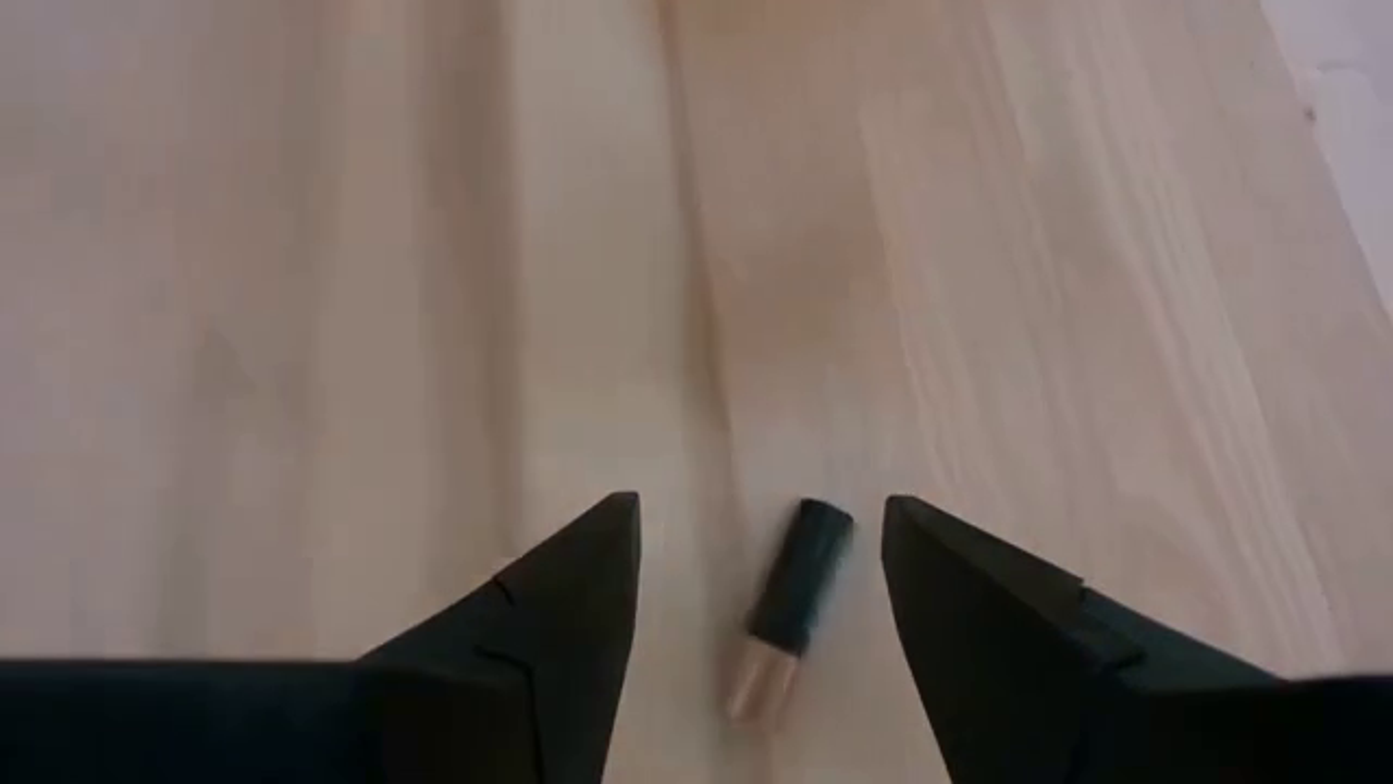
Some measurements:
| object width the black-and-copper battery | 12 mm. |
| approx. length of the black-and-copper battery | 48 mm. |
